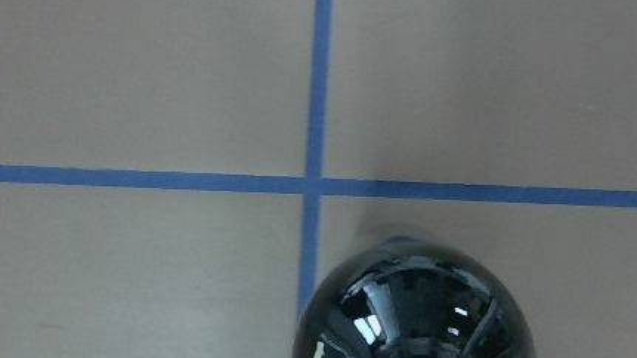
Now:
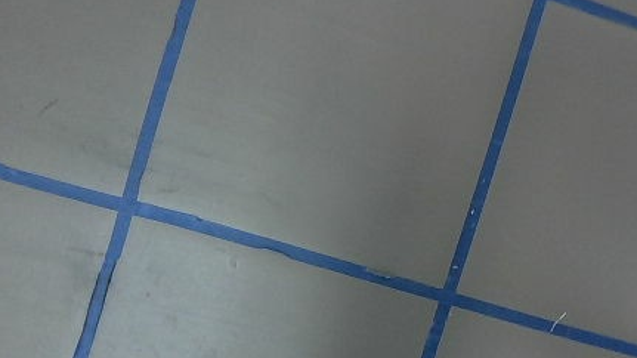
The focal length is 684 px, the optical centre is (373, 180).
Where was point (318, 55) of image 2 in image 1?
out of view
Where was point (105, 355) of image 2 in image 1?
out of view
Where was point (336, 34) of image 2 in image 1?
hidden
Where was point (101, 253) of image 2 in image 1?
out of view
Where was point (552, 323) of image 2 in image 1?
out of view
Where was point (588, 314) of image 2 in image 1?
out of view
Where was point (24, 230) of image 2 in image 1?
out of view
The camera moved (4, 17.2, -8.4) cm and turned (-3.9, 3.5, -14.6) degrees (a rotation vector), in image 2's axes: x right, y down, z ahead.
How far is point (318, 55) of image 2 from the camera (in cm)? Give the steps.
Match in image 1: out of view, so can't triangulate
Depth ≈ 49.0 cm
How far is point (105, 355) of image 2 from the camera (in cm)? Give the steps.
Match in image 1: out of view, so can't triangulate
Depth ≈ 48.7 cm
